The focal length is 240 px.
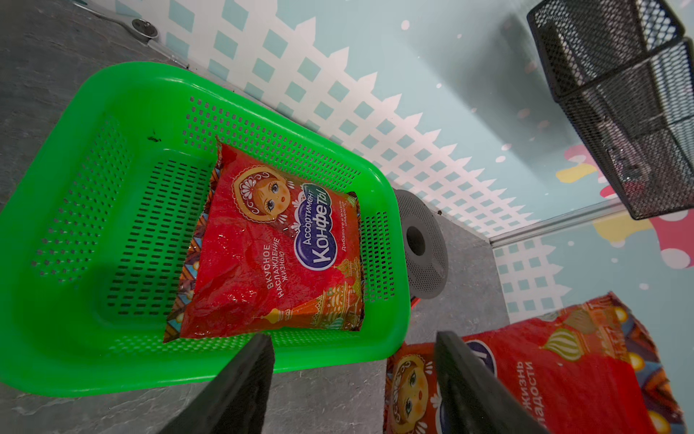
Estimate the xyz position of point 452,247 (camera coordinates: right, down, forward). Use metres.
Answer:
(0.281, 0.094, 0.667)

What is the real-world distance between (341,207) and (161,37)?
14.60 inches

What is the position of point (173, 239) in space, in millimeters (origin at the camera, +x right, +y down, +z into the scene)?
(-204, 31, 280)

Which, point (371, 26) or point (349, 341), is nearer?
point (349, 341)

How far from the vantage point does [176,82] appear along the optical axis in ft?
0.829

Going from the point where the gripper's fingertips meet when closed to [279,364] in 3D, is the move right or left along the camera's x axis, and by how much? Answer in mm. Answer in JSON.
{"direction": "left", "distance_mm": 62}

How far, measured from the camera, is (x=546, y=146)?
52.6 cm

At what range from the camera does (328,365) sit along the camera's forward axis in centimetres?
24.1

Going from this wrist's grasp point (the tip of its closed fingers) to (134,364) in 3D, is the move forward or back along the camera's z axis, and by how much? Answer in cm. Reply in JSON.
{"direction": "forward", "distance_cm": 6.9}

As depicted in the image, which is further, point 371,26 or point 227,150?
point 371,26

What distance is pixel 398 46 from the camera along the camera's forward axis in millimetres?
372

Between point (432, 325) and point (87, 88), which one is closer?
point (87, 88)

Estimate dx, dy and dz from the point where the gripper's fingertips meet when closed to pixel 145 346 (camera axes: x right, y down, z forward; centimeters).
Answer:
(-16.9, 5.5, 10.5)

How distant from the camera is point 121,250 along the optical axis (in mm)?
248

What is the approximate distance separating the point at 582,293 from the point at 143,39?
1091mm

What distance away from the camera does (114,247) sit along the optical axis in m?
0.244

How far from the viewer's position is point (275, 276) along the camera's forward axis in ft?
0.945

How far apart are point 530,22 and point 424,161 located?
0.980 ft

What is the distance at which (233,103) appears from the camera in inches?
11.19

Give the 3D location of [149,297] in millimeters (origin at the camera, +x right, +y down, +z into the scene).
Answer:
(-205, 83, 248)

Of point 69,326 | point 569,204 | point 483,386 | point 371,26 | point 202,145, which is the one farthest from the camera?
point 569,204

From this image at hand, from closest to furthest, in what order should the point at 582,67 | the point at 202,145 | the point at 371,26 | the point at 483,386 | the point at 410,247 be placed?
the point at 483,386, the point at 582,67, the point at 202,145, the point at 371,26, the point at 410,247

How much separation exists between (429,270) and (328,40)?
40.2 cm

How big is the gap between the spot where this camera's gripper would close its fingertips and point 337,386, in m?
0.299

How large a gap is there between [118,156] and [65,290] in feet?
0.394

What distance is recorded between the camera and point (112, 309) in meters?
0.229

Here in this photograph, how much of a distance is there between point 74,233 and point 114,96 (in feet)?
0.377
